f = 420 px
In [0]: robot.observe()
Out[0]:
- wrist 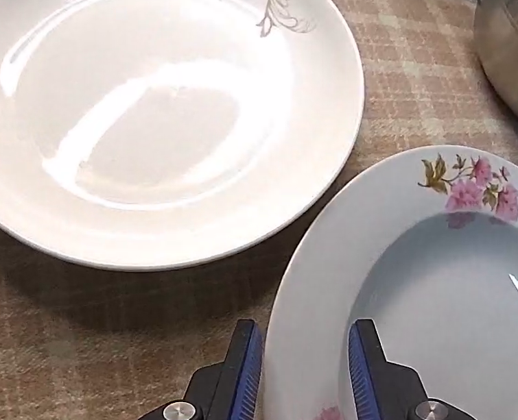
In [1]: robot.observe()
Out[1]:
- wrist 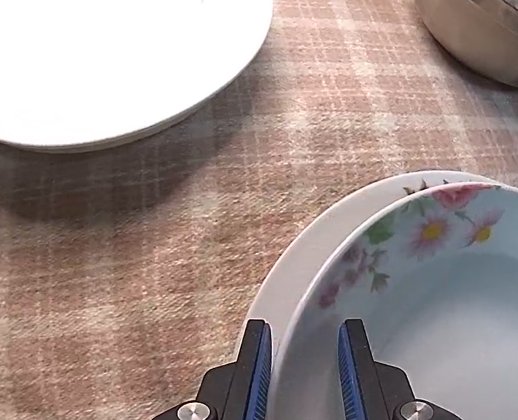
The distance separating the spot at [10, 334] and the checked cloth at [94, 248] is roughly 52 mm.
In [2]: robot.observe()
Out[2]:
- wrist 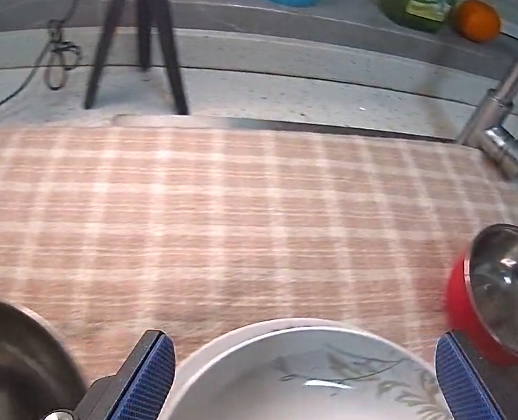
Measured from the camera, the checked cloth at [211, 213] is 324 mm away.
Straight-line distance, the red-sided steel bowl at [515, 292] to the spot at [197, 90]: 390 mm.
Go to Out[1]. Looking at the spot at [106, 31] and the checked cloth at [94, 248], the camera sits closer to the checked cloth at [94, 248].
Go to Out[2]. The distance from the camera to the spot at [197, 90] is 471 mm.
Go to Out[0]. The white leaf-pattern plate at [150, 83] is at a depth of 181 mm.
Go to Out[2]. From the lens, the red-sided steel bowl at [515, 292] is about 296 mm away.
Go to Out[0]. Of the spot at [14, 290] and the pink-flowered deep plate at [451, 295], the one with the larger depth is the pink-flowered deep plate at [451, 295].
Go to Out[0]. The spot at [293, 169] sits 158 mm from the camera.
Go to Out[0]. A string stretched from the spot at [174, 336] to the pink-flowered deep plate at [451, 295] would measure 121 mm.
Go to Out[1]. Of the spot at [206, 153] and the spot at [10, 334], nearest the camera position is the spot at [10, 334].
